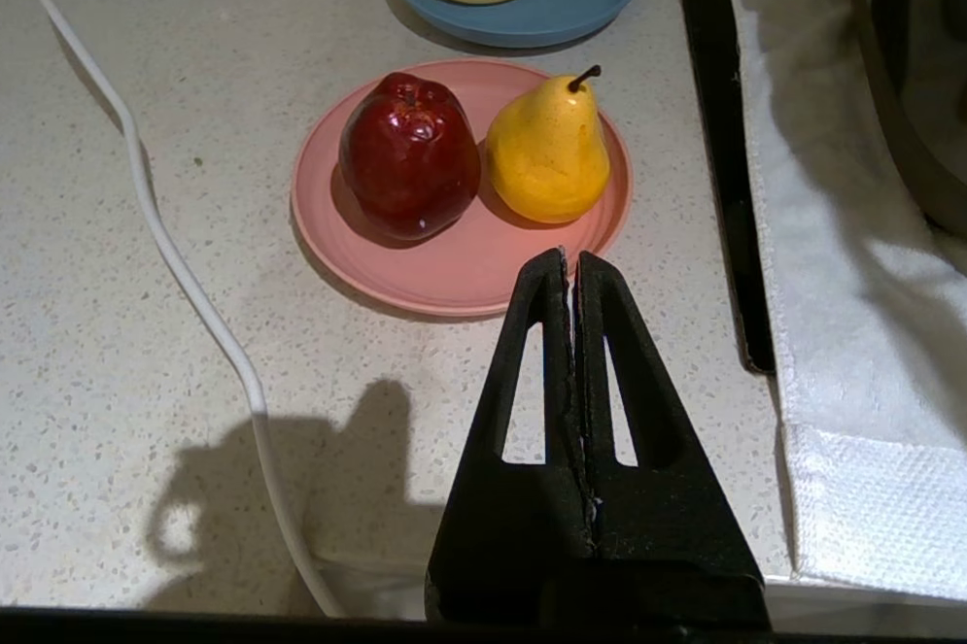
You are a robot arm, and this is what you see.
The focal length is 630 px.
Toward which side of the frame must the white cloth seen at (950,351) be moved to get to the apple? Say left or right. left
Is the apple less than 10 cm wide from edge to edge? Yes
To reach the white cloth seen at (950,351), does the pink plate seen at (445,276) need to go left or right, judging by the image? right
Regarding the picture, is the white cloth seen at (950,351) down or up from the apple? down
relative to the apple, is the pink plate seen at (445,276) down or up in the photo down
